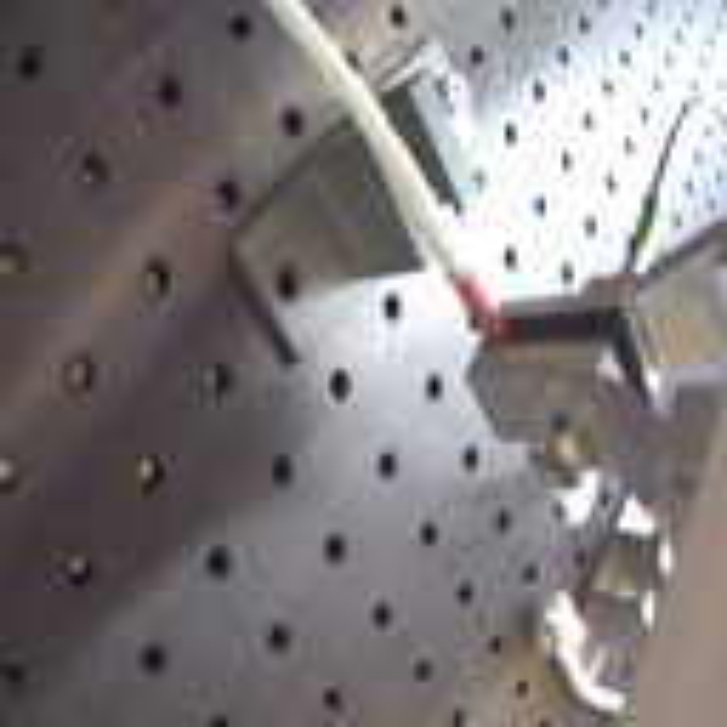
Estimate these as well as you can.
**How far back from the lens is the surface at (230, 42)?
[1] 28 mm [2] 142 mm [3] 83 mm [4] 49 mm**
[2]

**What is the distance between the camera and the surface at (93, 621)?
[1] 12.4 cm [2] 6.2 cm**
[1]

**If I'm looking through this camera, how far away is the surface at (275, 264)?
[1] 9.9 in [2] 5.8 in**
[2]

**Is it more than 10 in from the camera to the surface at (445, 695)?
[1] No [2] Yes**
[1]

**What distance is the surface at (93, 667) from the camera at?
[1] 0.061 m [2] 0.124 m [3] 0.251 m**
[2]

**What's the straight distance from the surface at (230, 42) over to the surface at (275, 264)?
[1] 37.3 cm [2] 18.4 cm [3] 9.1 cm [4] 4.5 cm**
[4]

